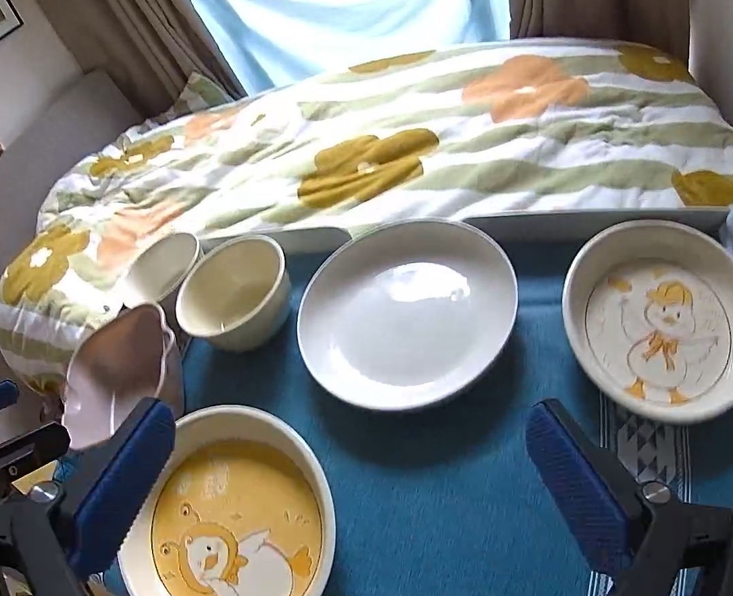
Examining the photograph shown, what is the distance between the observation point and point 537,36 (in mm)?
978

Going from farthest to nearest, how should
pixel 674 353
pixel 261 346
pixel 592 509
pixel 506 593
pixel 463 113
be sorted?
pixel 463 113
pixel 261 346
pixel 674 353
pixel 506 593
pixel 592 509

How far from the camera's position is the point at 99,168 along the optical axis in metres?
1.069

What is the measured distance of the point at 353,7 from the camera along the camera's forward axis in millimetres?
1140

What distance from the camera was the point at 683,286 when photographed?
0.264 meters

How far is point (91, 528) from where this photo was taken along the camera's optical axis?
0.200 feet

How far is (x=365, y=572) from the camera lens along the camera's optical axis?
22.9cm

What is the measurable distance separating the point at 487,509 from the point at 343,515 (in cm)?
9.8

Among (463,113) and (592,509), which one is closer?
(592,509)

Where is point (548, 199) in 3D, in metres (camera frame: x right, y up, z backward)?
(0.288, 0.152, -0.597)

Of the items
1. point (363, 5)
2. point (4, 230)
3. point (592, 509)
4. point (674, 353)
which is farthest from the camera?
point (363, 5)

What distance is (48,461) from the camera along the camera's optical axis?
0.140m

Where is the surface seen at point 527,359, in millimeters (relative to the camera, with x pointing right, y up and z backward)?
(118, -45, -287)

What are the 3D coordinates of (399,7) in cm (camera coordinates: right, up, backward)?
(12.1, 95.9, -112.4)

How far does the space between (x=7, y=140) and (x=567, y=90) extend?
1.690 m

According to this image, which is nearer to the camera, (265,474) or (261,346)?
(265,474)

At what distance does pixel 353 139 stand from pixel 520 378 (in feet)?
2.311

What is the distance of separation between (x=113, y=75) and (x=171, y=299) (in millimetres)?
1489

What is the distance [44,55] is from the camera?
1026 millimetres

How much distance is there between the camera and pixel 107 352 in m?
0.377

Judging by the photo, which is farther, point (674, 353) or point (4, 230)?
point (4, 230)

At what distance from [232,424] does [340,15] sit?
1.366 meters

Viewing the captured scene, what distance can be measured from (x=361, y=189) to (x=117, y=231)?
2.123 feet
